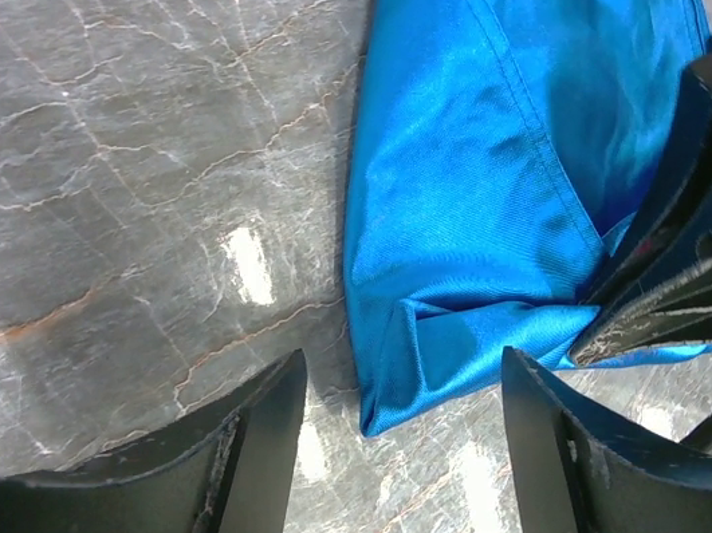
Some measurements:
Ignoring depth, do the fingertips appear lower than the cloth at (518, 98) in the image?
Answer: Yes.
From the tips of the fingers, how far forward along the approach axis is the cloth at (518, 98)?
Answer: 4 in.
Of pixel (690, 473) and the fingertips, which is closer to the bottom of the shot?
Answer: Pixel (690, 473).
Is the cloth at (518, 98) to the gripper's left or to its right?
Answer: Right.
